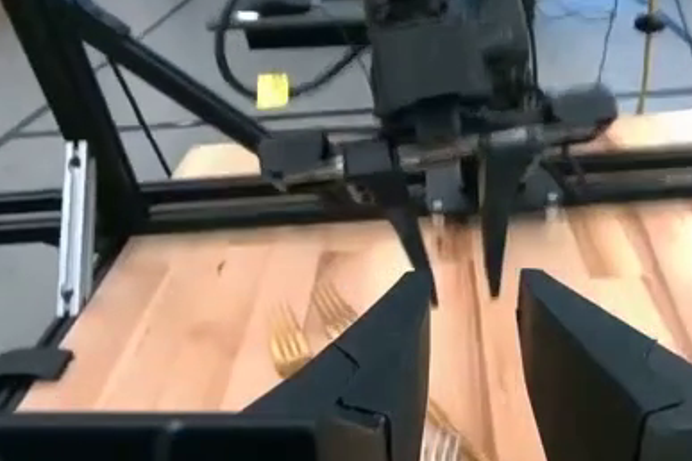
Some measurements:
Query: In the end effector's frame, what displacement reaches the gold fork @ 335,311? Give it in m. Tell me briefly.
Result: It needs 0.084 m to the left, 0.198 m down and 0.306 m forward.
